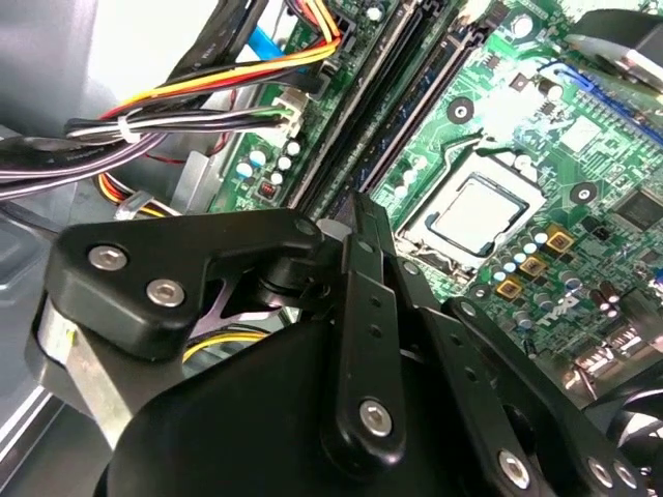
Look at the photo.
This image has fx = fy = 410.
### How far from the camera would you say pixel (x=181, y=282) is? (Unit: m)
roughly 0.078 m

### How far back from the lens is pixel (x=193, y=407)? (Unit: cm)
roughly 6.0 cm

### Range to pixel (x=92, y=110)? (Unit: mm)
roughly 218 mm

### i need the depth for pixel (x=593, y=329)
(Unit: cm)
roughly 24.4 cm

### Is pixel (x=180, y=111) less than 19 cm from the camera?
yes

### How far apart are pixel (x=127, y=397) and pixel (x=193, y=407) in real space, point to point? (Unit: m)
roughly 0.014 m

